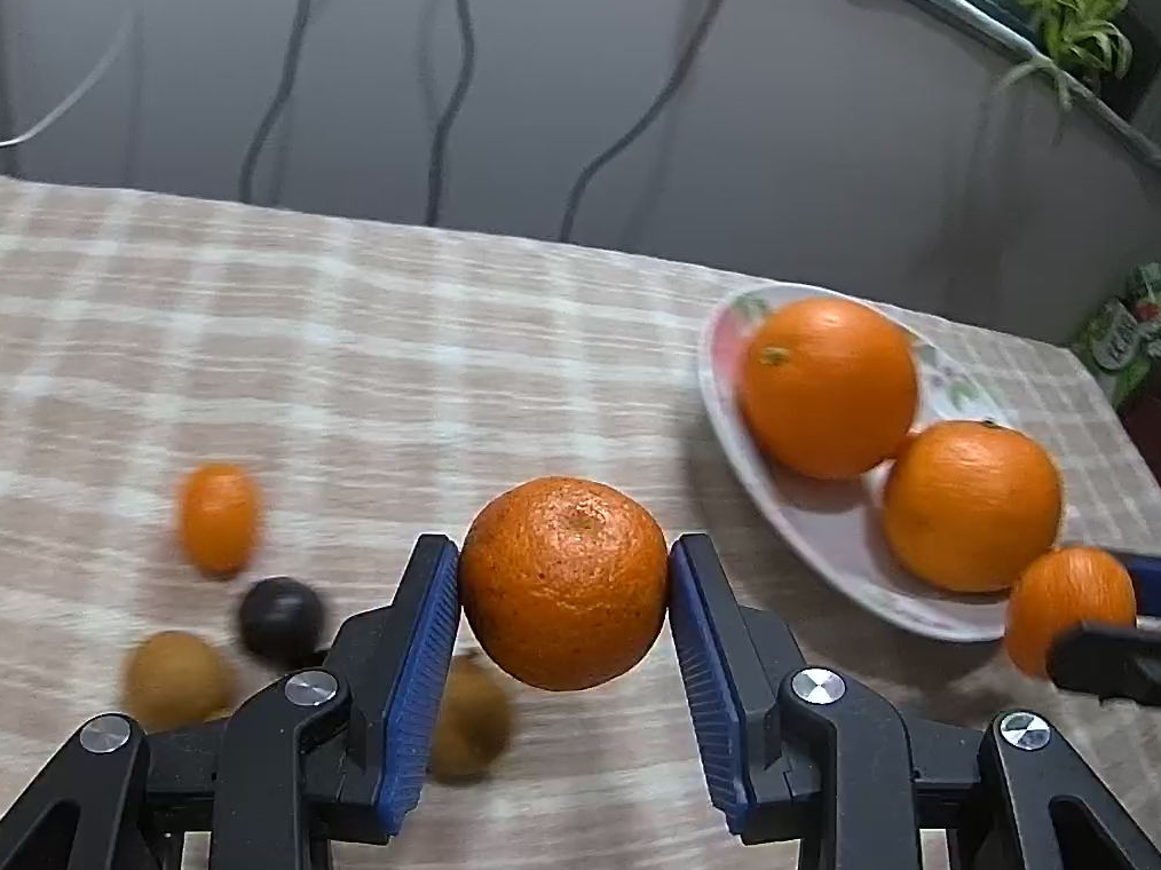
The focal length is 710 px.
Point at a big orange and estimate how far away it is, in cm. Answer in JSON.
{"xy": [829, 400], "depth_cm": 21.9}
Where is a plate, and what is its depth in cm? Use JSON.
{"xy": [822, 519], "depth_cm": 24.8}
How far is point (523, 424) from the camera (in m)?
0.24
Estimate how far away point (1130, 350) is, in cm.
69.6
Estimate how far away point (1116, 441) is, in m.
0.40
